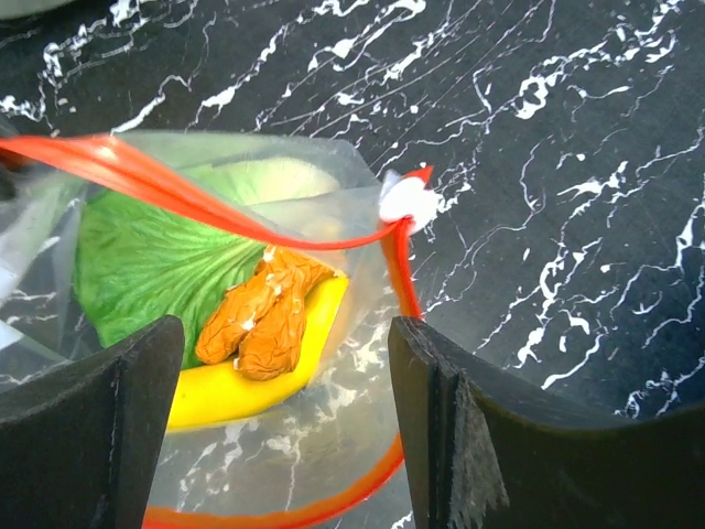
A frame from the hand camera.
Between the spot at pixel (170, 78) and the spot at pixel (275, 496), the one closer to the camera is the spot at pixel (275, 496).
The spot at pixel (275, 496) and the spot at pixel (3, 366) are 8 inches apart.
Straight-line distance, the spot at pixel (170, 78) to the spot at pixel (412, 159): 8 inches.
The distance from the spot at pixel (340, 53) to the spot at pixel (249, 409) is 12 inches.
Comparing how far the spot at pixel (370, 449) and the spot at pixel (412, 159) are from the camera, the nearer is the spot at pixel (370, 449).
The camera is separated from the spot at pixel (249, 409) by 10 inches.
